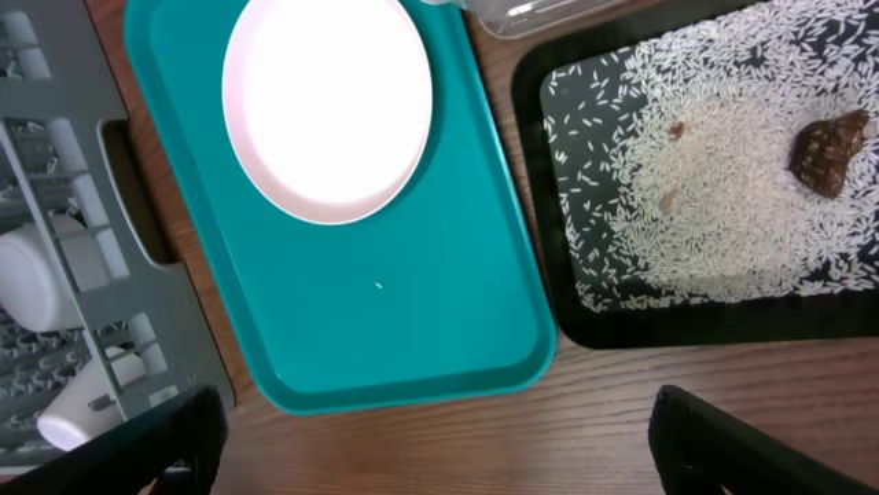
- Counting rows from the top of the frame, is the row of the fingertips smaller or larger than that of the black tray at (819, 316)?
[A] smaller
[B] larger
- B
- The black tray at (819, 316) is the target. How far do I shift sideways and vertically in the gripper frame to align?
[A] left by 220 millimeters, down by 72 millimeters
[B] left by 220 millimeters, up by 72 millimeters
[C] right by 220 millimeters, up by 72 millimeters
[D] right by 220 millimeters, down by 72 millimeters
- D
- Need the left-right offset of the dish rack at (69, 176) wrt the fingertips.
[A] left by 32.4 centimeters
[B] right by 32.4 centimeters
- A
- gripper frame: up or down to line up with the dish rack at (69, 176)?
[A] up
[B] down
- B
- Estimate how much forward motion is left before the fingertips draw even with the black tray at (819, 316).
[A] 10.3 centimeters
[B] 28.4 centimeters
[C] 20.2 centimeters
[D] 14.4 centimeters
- D
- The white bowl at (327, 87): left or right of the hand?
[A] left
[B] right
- A
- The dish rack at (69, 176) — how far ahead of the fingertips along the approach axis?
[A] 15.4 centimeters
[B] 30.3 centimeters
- B
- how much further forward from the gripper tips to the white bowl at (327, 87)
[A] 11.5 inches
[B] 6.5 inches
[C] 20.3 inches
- A
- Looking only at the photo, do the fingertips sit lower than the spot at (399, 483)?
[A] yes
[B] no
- B
